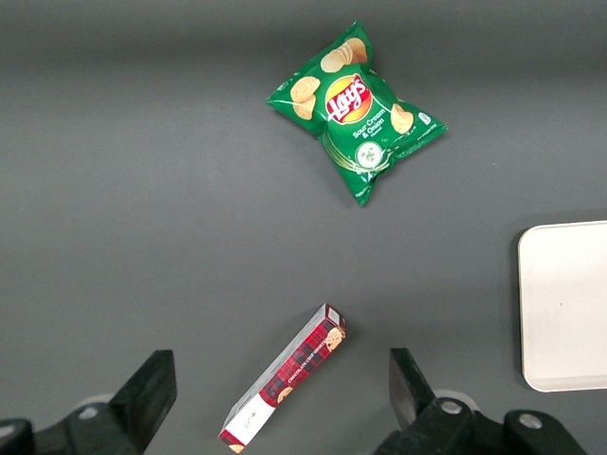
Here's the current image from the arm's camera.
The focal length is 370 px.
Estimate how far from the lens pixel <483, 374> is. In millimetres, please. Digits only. 590
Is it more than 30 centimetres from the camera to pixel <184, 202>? yep
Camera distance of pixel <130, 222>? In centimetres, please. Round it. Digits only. 59
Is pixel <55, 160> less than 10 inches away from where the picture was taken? nope
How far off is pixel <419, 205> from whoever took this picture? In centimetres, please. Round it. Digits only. 57
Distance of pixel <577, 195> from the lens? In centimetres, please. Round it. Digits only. 57
